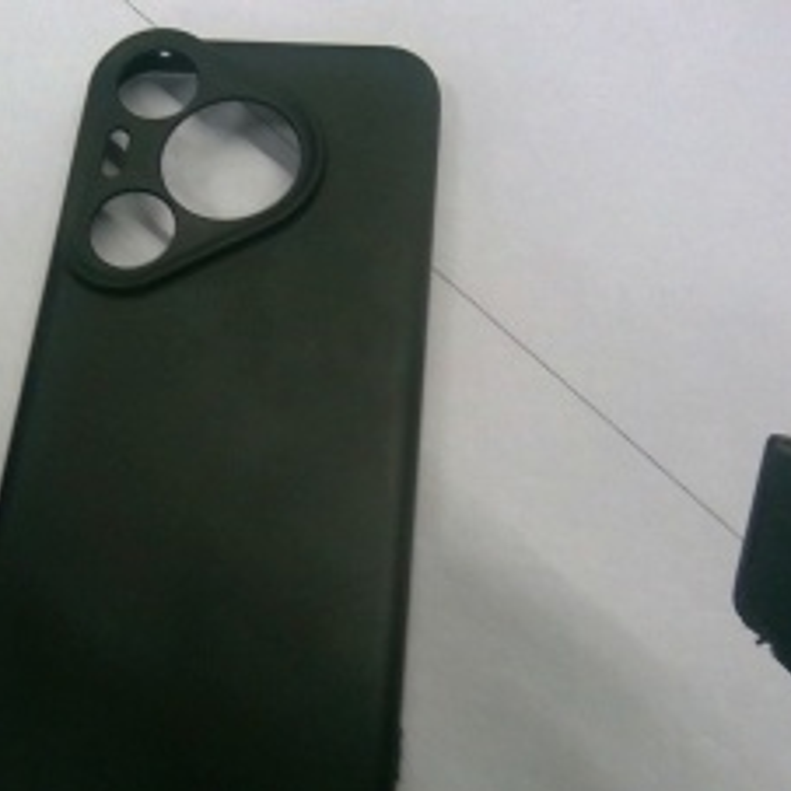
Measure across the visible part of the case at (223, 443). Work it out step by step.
Physical size ≈ 7.7 cm
Opposite edges: (17, 430), (415, 456)
Apparent size = √((415 − 17)² + (456 − 430)²) = 399 px
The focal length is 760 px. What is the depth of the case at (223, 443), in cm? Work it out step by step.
Depth = focal length × physical size ÷ apparent size = 760 × 7.7 ÷ 399 = 14.7 cm
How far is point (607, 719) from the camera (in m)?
0.13
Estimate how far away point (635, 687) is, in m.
0.13
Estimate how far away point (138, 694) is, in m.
0.13
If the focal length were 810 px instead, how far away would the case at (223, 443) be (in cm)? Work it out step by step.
Depth = focal length × physical size ÷ apparent size = 810 × 7.7 ÷ 399 = 15.6 cm
